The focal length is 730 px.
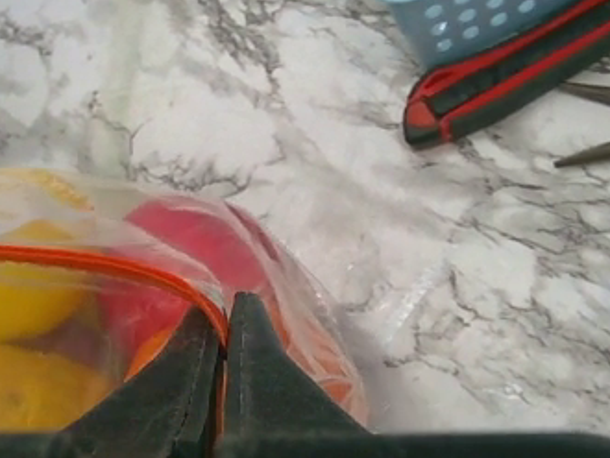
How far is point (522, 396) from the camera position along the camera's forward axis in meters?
0.328

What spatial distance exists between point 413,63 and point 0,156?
29.4 centimetres

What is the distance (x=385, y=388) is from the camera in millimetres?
350

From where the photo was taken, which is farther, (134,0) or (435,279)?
(134,0)

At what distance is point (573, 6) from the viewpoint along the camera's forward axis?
36.8 cm

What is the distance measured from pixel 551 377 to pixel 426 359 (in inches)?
2.21

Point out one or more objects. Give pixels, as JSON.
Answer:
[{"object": "red fruit", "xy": [204, 255]}]

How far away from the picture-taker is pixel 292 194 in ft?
1.329

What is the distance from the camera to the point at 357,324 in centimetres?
36.6

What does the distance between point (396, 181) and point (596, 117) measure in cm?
10.2

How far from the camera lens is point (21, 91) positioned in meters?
0.517

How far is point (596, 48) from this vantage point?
0.359 m

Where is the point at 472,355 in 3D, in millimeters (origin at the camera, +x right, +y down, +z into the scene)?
(77, 59, 342)

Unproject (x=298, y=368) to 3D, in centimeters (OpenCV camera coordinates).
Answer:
(-0.1, 1.9, 10.2)

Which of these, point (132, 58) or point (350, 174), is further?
point (132, 58)

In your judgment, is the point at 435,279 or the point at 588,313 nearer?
the point at 588,313

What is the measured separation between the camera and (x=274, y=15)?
1.497 ft

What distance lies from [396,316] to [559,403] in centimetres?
8.3
